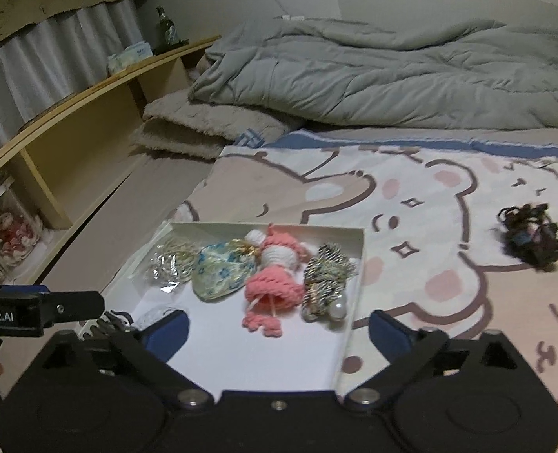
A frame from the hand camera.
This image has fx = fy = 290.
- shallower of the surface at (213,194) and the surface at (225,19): the surface at (213,194)
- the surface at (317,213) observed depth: 45.6 centimetres
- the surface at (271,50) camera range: 76.0 centimetres
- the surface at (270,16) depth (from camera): 102.1 centimetres
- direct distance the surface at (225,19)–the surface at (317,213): 115.0 centimetres
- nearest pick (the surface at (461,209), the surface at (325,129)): the surface at (461,209)
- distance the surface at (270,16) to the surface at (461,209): 113.8 centimetres
